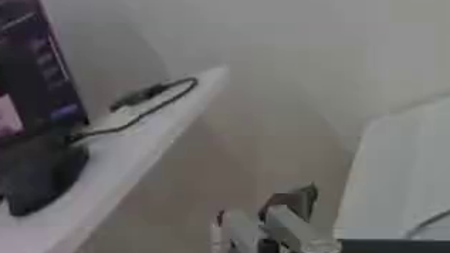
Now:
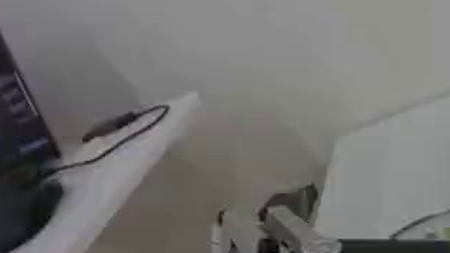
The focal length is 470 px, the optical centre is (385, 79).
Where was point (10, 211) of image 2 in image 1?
[36, 171]
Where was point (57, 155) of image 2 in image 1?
[86, 121]
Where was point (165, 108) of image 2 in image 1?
[193, 81]
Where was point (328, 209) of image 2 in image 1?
[352, 200]
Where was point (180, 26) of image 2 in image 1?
[213, 0]
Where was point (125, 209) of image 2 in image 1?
[149, 183]
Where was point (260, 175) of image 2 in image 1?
[284, 157]
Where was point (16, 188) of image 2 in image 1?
[44, 151]
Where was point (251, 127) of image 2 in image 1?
[278, 107]
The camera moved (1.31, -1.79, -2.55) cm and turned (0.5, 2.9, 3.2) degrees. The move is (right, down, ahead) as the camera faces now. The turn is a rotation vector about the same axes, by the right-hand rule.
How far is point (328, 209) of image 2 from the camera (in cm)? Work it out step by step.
Same point in image 1: (352, 200)
Lens distortion: small
With the camera's turn undone = (352, 200) rotated by (-0.5, -2.9, -3.2) degrees = (335, 207)
Shift in x = 335 - 328 = 7 px, too small to triangulate
Depth by eye ≈ 66.6 cm
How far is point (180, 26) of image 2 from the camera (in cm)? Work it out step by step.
Same point in image 1: (213, 0)
Lens distortion: small
With the camera's turn undone = (213, 0) rotated by (-0.5, -2.9, -3.2) degrees = (182, 13)
Shift in y = 13 - 26 = -13 px
Pixels from centre = 13 - 79 = -66 px
Depth = (focal length · move down - pixels from centre · move ahead) / shift = (470 · (-1.79) - (-66) · (-2.55)) / (-13) = (-841.3 - 168.3) / (-13) = -1009.6 / (-13) = 77.7 cm
